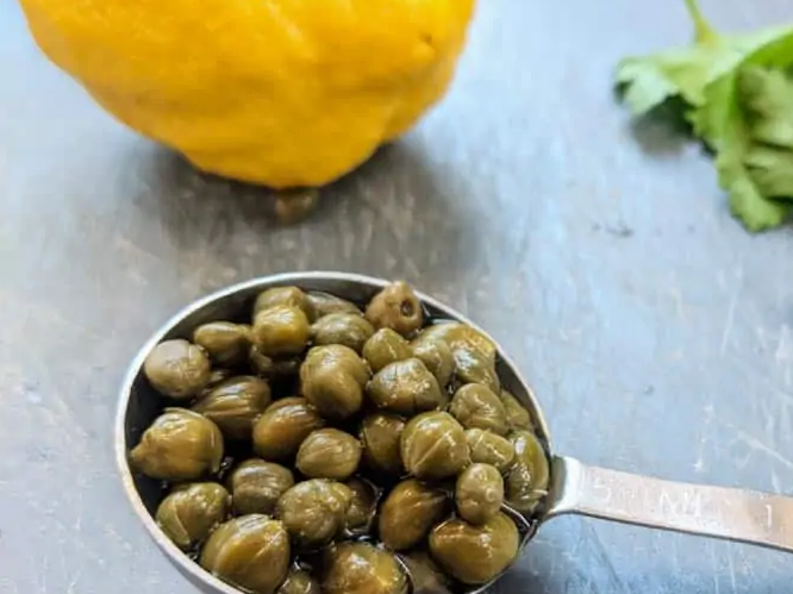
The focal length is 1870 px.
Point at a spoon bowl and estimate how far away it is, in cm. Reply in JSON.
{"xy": [150, 407], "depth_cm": 20.2}
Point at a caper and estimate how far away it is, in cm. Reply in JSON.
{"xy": [179, 446], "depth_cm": 19.4}
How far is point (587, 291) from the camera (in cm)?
24.1
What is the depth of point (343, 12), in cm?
21.7
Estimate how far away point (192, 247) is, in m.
0.241
